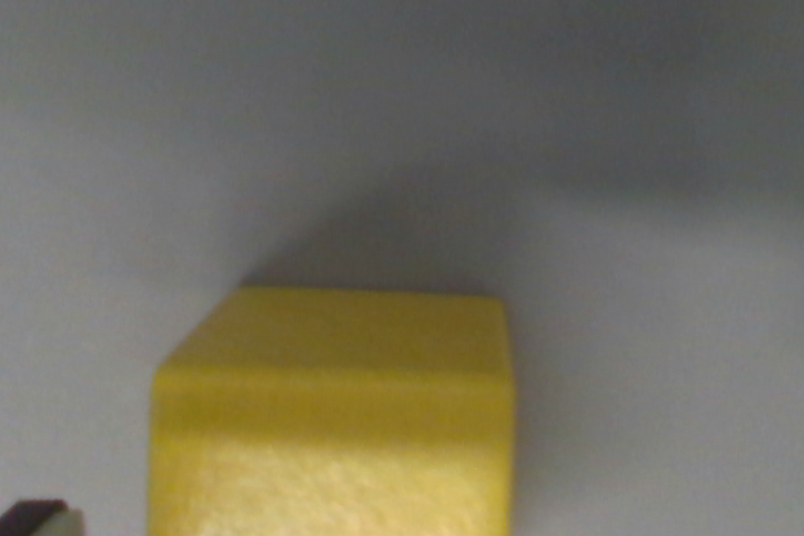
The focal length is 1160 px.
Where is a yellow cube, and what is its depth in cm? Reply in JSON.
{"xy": [331, 421], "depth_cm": 13.8}
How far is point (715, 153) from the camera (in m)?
0.18
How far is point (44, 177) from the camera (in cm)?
17.9
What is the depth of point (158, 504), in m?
0.14
